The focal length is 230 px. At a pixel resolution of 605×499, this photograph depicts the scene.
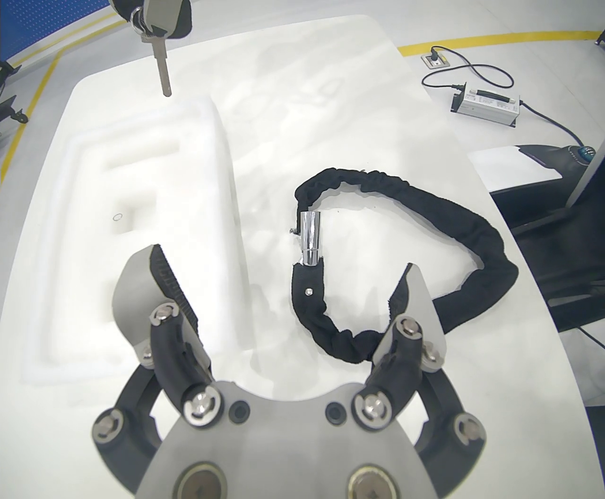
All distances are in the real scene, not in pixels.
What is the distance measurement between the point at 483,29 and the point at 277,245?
204.9 cm

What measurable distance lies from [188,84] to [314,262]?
14.97 inches

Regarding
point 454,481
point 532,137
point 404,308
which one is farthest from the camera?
point 532,137

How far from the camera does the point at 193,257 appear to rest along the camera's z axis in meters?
0.207

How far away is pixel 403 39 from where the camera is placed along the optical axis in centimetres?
124.3

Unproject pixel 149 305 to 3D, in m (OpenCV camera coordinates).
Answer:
(-0.055, 0.021, 0.088)

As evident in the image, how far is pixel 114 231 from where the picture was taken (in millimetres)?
233

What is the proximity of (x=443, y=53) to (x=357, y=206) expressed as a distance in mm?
1592

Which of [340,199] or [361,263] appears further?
[340,199]

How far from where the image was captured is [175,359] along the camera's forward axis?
72mm

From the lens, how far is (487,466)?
16.0cm

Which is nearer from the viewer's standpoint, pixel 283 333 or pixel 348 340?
pixel 348 340

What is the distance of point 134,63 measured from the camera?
1.341ft

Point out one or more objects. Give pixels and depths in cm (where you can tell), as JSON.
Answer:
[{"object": "chain lock", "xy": [311, 238]}, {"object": "foam tray", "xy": [214, 124], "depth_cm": 26.6}, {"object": "key", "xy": [163, 70], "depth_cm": 16.8}]

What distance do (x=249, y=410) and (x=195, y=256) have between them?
0.170 m

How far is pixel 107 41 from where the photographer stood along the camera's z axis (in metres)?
1.810

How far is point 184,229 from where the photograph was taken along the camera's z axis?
0.221 meters

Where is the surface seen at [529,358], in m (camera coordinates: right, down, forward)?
(0.215, 0.093, 0.185)
